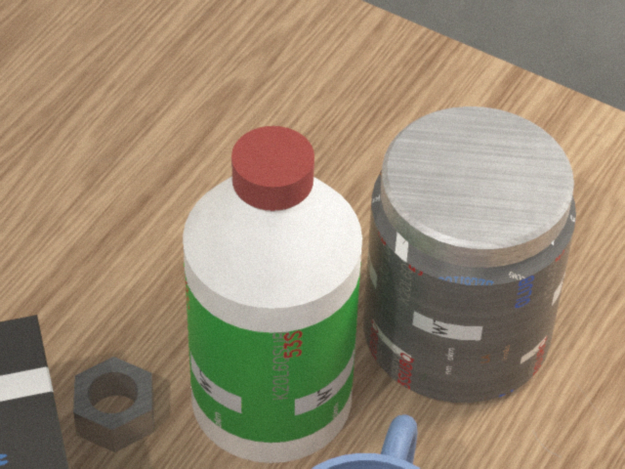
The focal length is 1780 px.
By my estimate, the spot at <240, 342> is 67.5 centimeters from the camera.
The camera is separated from the jar at <467, 253> by 68.0 centimeters.
distance from the jar at <467, 253> to the nut at <106, 385> is roughly 17.0 centimeters
The photo places the bottle at <271, 302> at a depth of 65.5 centimeters.
From where the picture was taken, the nut at <106, 385> is about 74.8 centimeters away.
Looking through the camera, the spot at <351, 371> is about 72.6 centimeters away.
The photo places the spot at <488, 220> at a depth of 68.4 centimeters.
